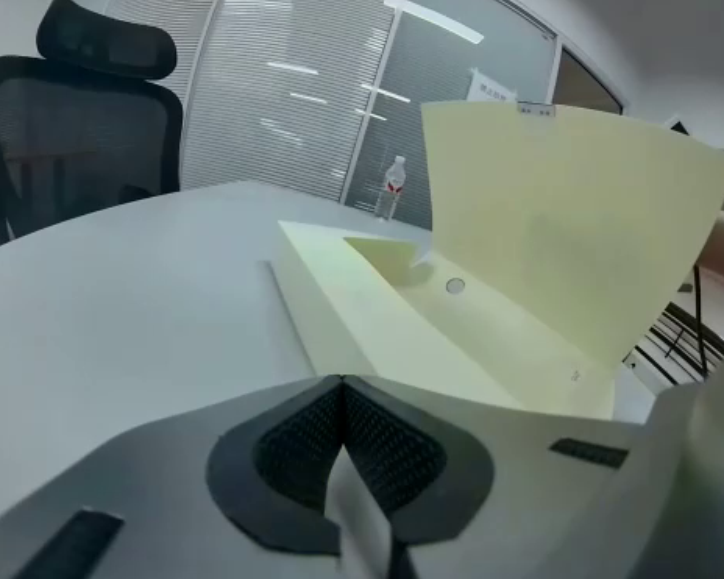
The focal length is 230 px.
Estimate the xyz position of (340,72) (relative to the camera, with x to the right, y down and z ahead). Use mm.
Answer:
(-91, -1137, 934)

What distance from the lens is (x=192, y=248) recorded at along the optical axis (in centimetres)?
24.5

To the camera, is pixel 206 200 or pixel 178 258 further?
pixel 206 200

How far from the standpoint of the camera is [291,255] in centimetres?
20.5

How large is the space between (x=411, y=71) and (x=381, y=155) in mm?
512

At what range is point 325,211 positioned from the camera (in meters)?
0.66

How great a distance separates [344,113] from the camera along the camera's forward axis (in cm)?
104.5

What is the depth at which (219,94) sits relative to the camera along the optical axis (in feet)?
2.98

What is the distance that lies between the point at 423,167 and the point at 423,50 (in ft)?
2.23

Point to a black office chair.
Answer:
[81,128]

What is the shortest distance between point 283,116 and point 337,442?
1.42 metres

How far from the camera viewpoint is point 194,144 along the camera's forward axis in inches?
40.34

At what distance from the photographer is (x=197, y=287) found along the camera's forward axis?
0.626ft

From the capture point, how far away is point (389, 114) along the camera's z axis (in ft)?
3.51

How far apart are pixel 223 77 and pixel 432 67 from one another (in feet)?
3.87

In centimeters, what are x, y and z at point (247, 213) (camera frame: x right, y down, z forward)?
(-23.5, -15.4, 43.2)

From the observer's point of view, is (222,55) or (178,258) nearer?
(178,258)

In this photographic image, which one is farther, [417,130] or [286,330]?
[417,130]
